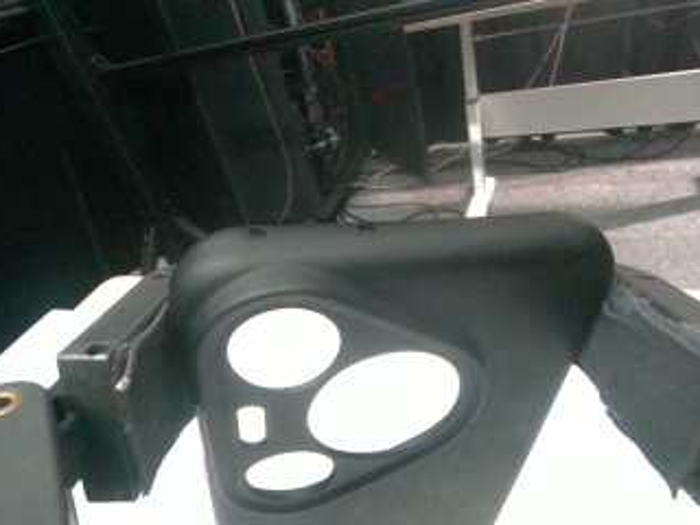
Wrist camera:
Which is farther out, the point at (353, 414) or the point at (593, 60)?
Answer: The farther one is the point at (593, 60).
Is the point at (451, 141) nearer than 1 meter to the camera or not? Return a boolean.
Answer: false
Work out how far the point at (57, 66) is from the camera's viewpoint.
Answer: Looks like 1.30 meters.
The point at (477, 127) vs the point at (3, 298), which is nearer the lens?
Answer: It looks like the point at (3, 298) is nearer.
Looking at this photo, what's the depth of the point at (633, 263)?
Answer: 1.37 meters from the camera.
